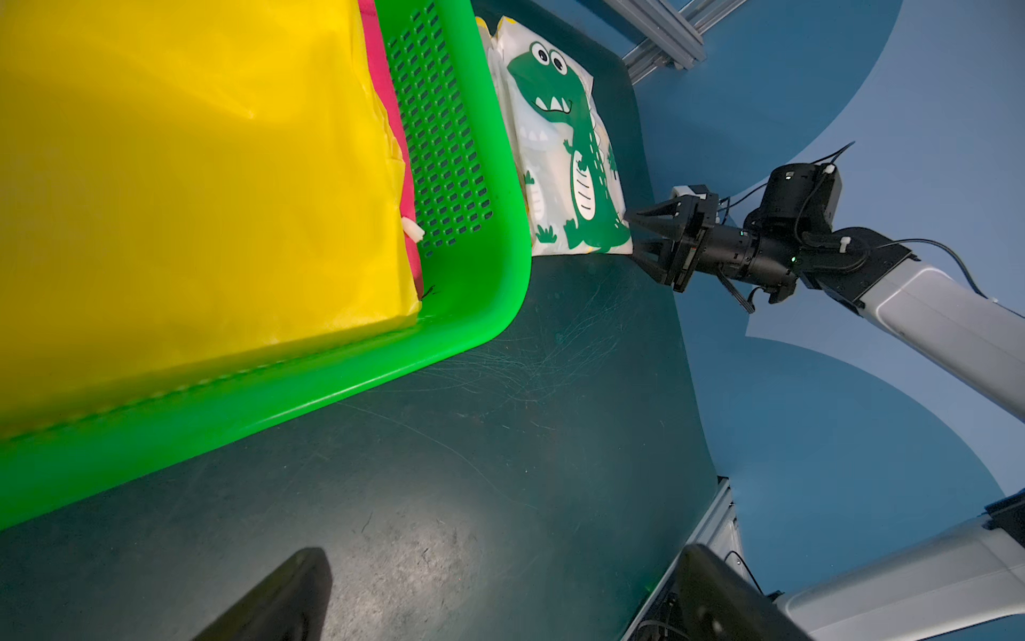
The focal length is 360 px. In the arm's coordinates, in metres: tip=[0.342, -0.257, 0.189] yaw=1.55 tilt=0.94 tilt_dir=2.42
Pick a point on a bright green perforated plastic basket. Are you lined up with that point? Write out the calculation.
Bright green perforated plastic basket: pixel (475, 276)
Spot straight below the gripper: (321, 463)
Gap right in the picture ≈ 0.066 m
Gap up in the picture ≈ 0.110 m
Picture right, in the arm's axes = (cos(yaw), sin(yaw)) = (cos(1.55), sin(1.55)) = (0.021, 1.000)
Picture up, in the arm's axes = (-sin(yaw), cos(yaw)) = (-1.000, 0.021)
Move = gap right × picture right + gap up × picture up = 0.066 × (0.021, 1.000) + 0.110 × (-1.000, 0.021) = (-0.109, 0.068) m
New position = tip + move = (0.342, -0.257) + (-0.109, 0.068) = (0.233, -0.189) m
Distance to move = √((-0.109)² + 0.068²) = 0.128 m
Lined up (within 0.02 m)? 0.128 ≥ 0.02, so no
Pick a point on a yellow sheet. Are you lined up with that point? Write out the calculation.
Yellow sheet: pixel (200, 156)
Spot straight below the gripper: (321, 463)
Gap right in the picture ≈ -0.075 m
Gap up in the picture ≈ 0.119 m
Picture right, in the arm's axes = (cos(yaw), sin(yaw)) = (cos(1.55), sin(1.55)) = (0.021, 1.000)
Picture up, in the arm's axes = (-sin(yaw), cos(yaw)) = (-1.000, 0.021)
Move = gap right × picture right + gap up × picture up = -0.075 × (0.021, 1.000) + 0.119 × (-1.000, 0.021) = (-0.121, -0.073) m
New position = tip + move = (0.342, -0.257) + (-0.121, -0.073) = (0.221, -0.330) m
Distance to move = √((-0.121)² + (-0.073)²) = 0.141 m
Lined up (within 0.02 m)? 0.141 ≥ 0.02, so no
